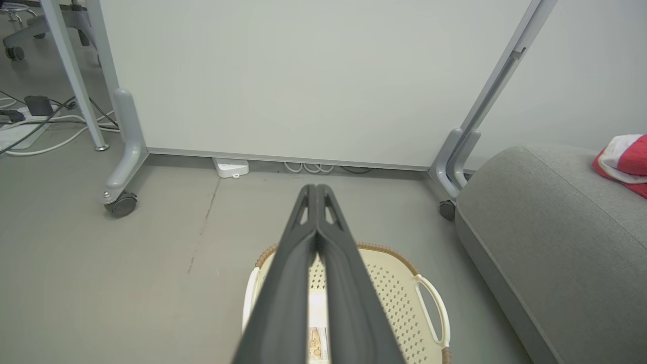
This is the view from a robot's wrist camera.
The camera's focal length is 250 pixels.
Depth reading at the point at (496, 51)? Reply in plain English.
Estimated at 64.3 centimeters.
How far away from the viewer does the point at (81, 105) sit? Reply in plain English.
The depth is 67.0 centimeters.
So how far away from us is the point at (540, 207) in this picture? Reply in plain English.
Somewhere near 45.5 centimeters.
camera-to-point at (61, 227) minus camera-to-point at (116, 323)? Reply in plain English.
The point at (61, 227) sits 11.4 centimeters further back.
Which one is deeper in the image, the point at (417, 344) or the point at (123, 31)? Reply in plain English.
That's the point at (123, 31).
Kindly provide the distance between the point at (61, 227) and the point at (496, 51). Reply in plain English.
approx 114.2 centimeters
